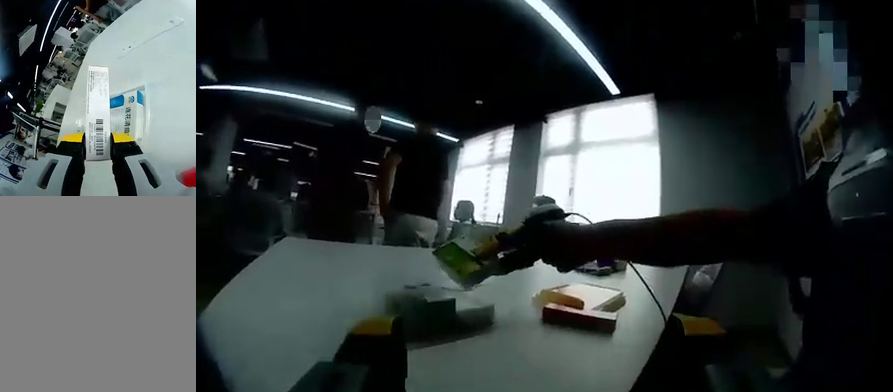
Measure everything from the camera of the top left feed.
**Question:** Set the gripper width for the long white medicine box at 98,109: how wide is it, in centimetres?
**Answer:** 2.8cm

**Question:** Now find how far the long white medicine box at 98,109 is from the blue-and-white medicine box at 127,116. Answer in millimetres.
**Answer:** 87mm

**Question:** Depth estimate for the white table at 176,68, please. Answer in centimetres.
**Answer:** 14.5cm

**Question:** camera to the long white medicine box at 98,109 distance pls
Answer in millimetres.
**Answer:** 110mm

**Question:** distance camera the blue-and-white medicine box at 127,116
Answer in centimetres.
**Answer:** 17.0cm

